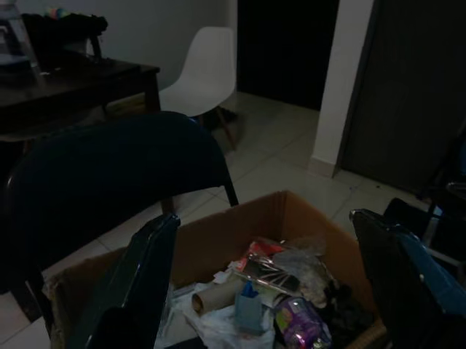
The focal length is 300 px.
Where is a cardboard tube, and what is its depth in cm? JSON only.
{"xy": [217, 297], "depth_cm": 50.2}
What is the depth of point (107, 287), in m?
0.069
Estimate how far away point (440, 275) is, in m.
0.069
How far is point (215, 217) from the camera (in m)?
0.555
